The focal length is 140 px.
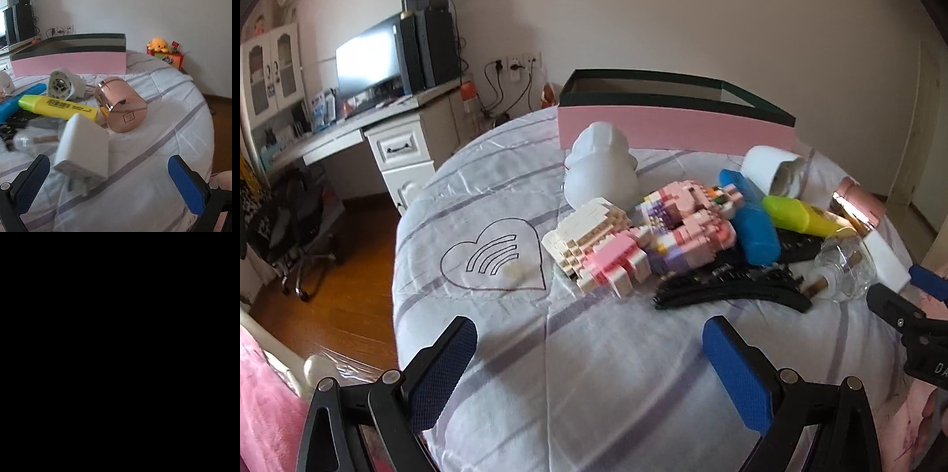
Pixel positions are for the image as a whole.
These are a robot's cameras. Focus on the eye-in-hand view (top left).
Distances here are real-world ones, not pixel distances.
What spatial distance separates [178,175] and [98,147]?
6.6 centimetres

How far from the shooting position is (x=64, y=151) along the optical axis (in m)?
0.088

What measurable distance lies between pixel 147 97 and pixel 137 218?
166 mm

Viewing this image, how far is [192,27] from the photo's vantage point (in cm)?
107.4

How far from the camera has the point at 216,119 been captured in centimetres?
127.7

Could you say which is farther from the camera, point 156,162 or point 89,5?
point 89,5

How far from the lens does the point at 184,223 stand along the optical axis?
0.256ft

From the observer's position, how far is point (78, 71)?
27.7cm

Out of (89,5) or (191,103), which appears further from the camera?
(89,5)

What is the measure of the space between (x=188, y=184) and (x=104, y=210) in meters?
0.062

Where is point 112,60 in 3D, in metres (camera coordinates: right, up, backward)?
(-0.007, 0.108, -0.261)

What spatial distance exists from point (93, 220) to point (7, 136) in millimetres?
131

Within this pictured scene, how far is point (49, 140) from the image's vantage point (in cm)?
12.7

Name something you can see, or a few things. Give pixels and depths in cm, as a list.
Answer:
- rose-gold canister (122,106): 13.9 cm
- yellow plush toy (157,44): 106.6 cm
- white charger block (83,149): 9.6 cm
- colourful box (170,59): 112.2 cm

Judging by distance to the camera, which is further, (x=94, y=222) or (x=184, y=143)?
(x=184, y=143)

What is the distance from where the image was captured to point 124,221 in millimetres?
81

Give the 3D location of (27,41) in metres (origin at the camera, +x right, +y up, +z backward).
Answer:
(-0.782, 0.668, -0.948)

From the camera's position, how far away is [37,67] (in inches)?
10.74
